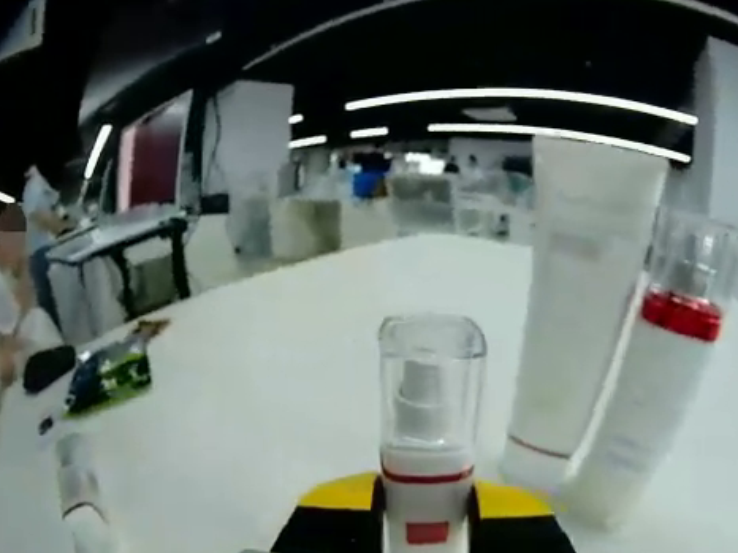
The camera sees the white table at <266, 389> at a depth of 0.267 m.
In this image, the tall white tube at <575, 317> is behind the red collar at <681, 316> by roughly 0.035 m.
Looking through the camera, the spot at <404, 251> is about 0.781 m away.
Relative to the camera, the spot at <352, 135> sits at a depth of 5.016 m.
Going straight from the tall white tube at <575, 317> to the red collar at <681, 316> covers 0.046 m.
The camera is separated from the spot at <711, 335> by 0.074 m.
The spot at <444, 224> lies at roughly 1.879 m from the camera.
The straight-line distance between the white table at <266, 389> and the small white pump bottle at <428, 452> is 0.217 m.
